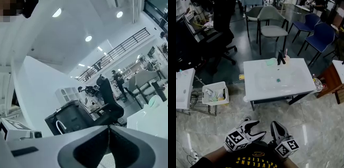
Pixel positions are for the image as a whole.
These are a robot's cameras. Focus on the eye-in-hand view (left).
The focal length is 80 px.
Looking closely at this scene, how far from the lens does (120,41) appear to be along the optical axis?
550.7cm

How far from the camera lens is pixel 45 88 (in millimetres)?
3011

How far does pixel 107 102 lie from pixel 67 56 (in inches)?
250.86

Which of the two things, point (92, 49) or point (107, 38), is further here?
point (92, 49)

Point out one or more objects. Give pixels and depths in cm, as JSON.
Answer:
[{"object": "soap", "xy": [154, 103], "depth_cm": 40.6}]

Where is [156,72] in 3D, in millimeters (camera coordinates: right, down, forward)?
(1229, -229, 995)

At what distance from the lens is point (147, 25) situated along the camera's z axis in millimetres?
3858

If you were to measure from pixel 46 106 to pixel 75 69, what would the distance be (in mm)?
5433

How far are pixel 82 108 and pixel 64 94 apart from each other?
1.640 metres

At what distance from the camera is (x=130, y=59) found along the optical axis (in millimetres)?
5233

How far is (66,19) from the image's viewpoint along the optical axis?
434.3 centimetres

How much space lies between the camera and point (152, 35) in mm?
3923

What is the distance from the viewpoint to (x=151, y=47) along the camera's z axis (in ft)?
14.661

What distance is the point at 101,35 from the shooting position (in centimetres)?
583.3

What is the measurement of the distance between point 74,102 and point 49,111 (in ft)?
4.648

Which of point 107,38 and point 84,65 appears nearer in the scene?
point 107,38

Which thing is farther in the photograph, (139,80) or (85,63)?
(85,63)

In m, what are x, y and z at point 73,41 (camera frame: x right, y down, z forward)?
(-0.893, -3.140, 5.819)
